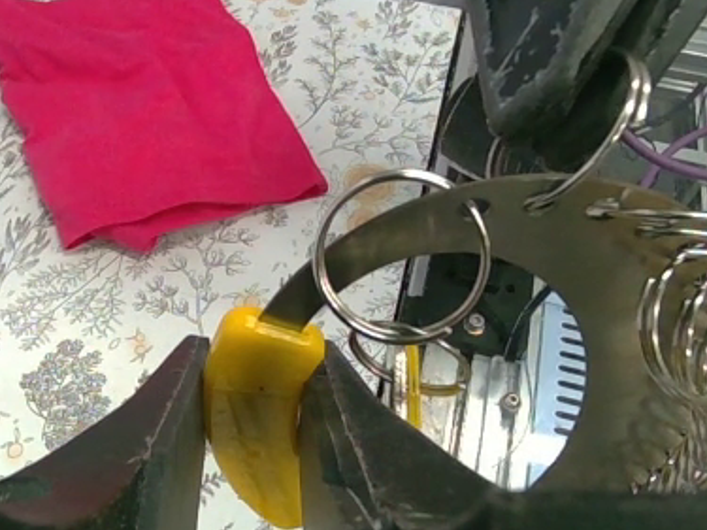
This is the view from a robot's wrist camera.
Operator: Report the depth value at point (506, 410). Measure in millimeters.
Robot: 461
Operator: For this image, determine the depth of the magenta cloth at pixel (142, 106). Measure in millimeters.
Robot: 542
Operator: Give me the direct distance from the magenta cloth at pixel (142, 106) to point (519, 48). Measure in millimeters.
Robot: 486
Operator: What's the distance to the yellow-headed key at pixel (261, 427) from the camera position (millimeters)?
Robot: 124
